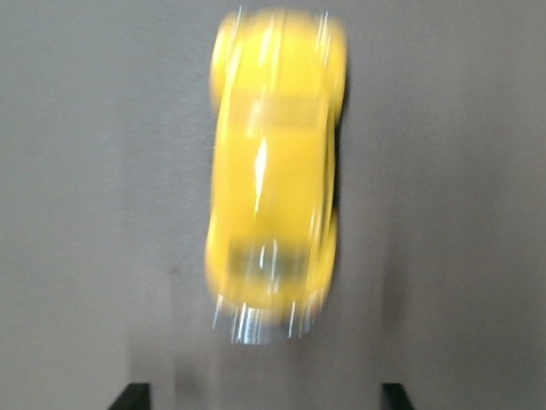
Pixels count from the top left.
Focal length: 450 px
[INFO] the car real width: 4 centimeters
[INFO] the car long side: 13 centimeters
